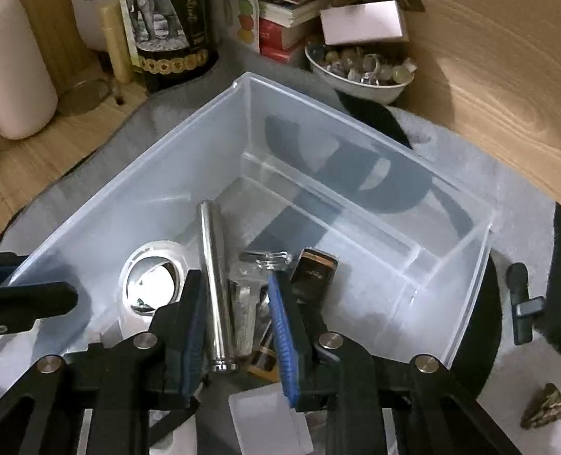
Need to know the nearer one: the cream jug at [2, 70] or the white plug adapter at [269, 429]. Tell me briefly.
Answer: Going with the white plug adapter.
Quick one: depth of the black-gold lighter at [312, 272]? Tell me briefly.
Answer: Roughly 7.0in.
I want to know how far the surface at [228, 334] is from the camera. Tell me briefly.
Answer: Roughly 6.0in from the viewpoint.
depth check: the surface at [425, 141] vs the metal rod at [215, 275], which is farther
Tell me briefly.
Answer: The surface at [425, 141] is further.
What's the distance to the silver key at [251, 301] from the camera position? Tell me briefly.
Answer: The camera is 6.7in from the silver key at [251, 301].
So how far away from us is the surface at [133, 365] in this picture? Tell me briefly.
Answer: It's about 2.7in away.
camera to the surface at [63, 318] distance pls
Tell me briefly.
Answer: It's roughly 6.1in from the lens.
